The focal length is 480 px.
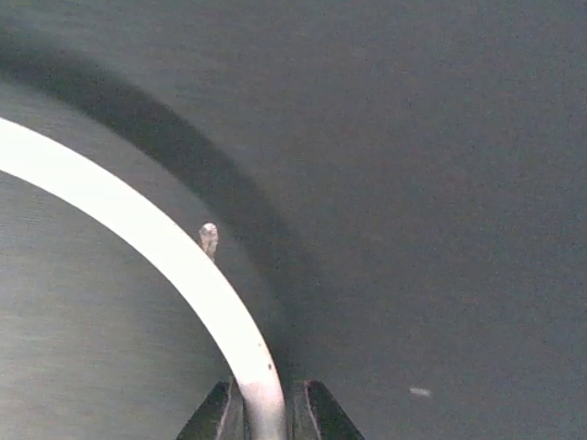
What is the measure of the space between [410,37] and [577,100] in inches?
1.49

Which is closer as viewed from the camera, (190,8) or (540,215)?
(190,8)

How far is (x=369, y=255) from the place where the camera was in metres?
0.099

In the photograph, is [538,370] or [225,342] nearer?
[225,342]

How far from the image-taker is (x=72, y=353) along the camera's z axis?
0.297 feet

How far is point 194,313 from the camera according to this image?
0.308ft

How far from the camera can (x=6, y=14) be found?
7.9 cm

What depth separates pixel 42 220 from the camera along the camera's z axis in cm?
8.5

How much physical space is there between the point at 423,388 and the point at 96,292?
7.2cm

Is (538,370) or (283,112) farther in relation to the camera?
(538,370)

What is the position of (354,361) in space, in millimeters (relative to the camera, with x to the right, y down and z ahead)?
(13, 30, 102)

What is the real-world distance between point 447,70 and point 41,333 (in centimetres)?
9.3

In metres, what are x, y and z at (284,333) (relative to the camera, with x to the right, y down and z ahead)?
(-0.002, 0.023, 0.098)

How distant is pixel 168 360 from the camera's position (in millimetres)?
94

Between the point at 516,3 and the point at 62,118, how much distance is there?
8.8 cm

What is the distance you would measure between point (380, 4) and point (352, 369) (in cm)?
7.2

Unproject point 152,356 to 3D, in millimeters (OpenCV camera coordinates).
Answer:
(-28, 27, 94)

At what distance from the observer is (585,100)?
0.102 metres

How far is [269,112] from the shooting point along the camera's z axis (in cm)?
9.0

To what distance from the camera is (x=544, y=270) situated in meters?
0.107

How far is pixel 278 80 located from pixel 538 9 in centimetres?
5.3
